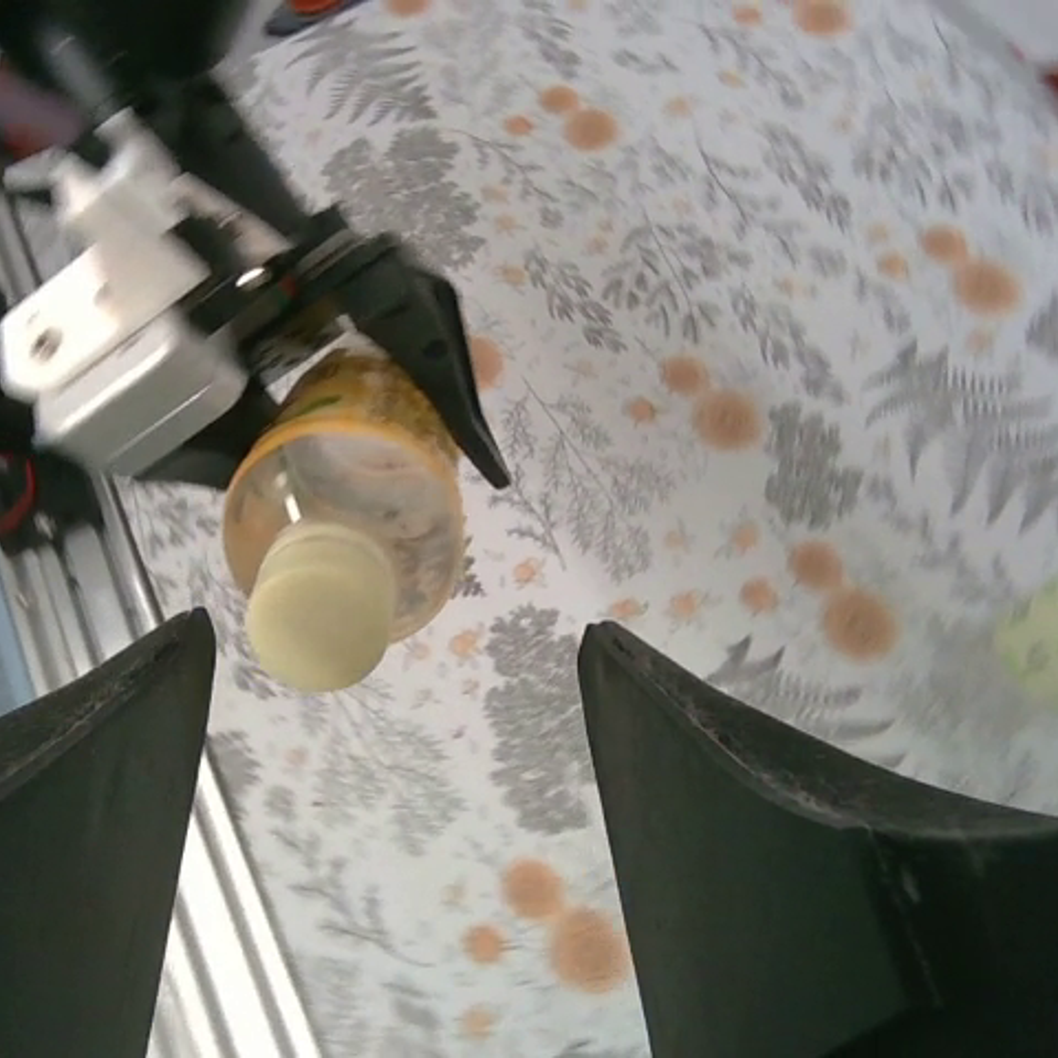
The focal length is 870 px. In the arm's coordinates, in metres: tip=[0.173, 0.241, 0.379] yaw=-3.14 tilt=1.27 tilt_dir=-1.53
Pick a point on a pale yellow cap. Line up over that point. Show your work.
Pale yellow cap: at (320, 618)
Spot straight below the gripper: (487, 814)
Error right in the image ≈ -0.018 m
Error up in the image ≈ 0.010 m
Image right, in the arm's axes = (cos(yaw), sin(yaw)) = (cos(-3.14), sin(-3.14)) = (-1.000, -0.002)
Image up, in the arm's axes = (-sin(yaw), cos(yaw)) = (0.002, -1.000)
Move = error right × image right + error up × image up = -0.018 × (-1.000, -0.002) + 0.010 × (0.002, -1.000) = (0.018, -0.010) m
Goal = tip + move = (0.173, 0.241) + (0.018, -0.010) = (0.191, 0.231) m
Distance to move = √(0.018² + (-0.010)²) = 0.021 m
Lined up before the move (within 0.02 m)? 0.021 ≥ 0.02, so no
